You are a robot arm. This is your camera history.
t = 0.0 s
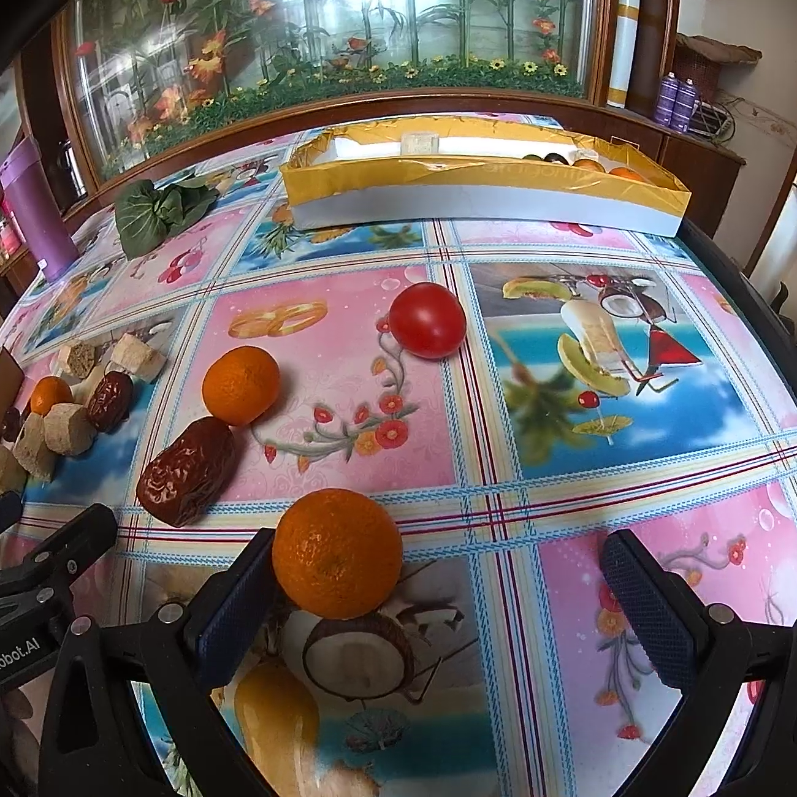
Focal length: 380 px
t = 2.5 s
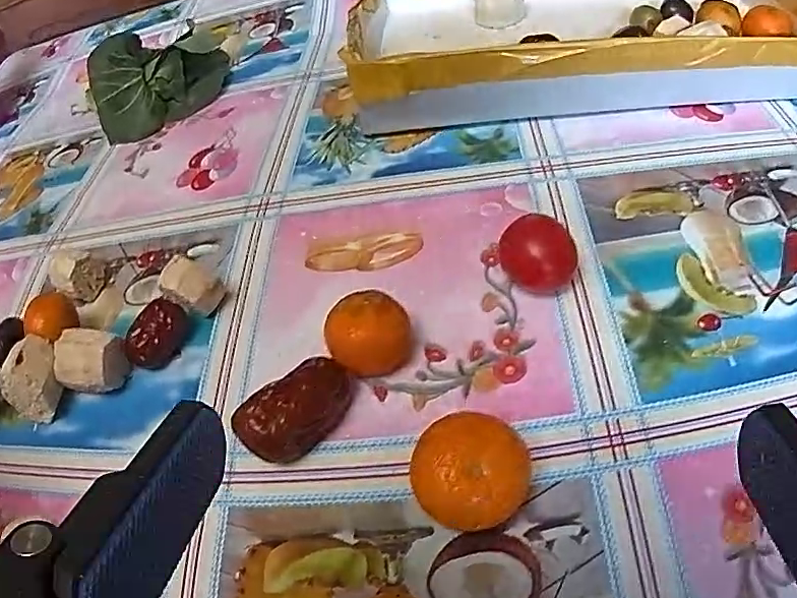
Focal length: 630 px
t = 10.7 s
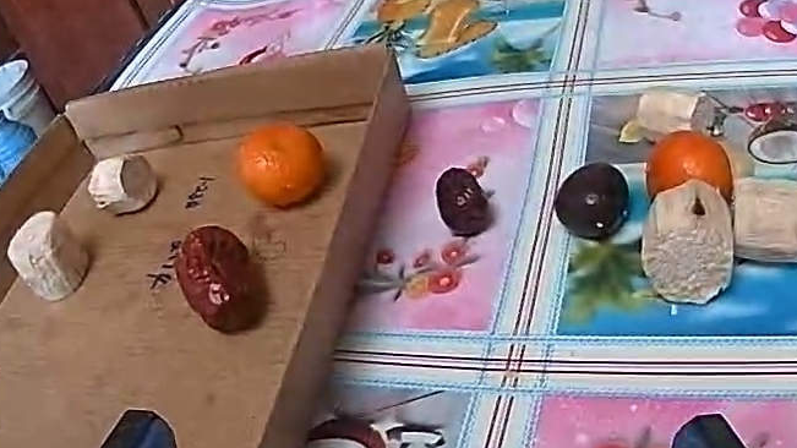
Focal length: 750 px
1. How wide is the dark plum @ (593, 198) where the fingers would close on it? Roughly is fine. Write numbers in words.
three centimetres
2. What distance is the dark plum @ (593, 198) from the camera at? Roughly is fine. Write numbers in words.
twenty-five centimetres
